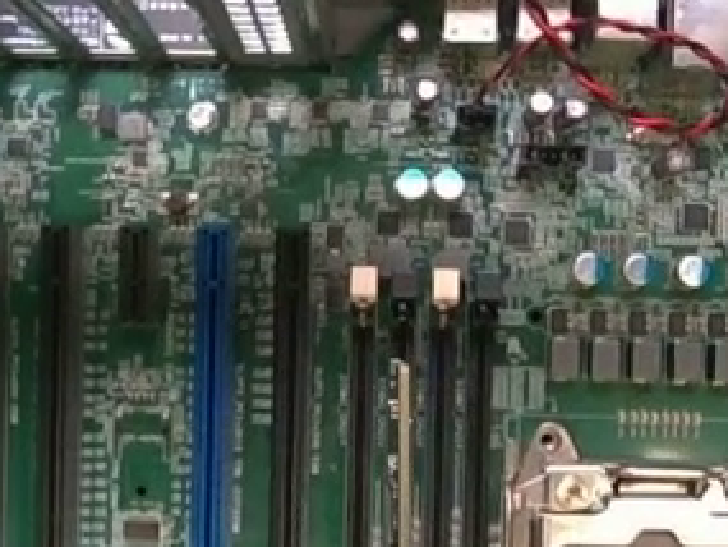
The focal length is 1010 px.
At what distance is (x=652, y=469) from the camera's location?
0.259 metres

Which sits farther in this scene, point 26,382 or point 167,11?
point 26,382

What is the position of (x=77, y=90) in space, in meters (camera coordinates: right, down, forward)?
(-0.077, -0.049, 0.271)

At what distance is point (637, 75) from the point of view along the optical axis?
269 millimetres

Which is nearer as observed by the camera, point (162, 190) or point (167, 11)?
point (167, 11)

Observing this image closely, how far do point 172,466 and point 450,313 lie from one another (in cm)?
8.5

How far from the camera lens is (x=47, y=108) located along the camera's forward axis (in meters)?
0.271

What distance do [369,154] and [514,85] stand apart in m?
0.042

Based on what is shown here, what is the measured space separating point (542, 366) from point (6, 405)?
143 mm

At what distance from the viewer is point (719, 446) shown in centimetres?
26.3

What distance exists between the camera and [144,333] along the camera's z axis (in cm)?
26.7

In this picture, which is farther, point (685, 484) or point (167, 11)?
point (685, 484)

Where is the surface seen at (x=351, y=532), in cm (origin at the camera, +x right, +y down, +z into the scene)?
(-0.3, 6.8, 26.0)

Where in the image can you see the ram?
(404, 494)

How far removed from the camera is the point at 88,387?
26.6 cm

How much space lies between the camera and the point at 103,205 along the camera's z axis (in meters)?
0.269

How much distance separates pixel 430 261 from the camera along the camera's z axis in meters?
0.267

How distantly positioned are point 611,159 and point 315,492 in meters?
0.117
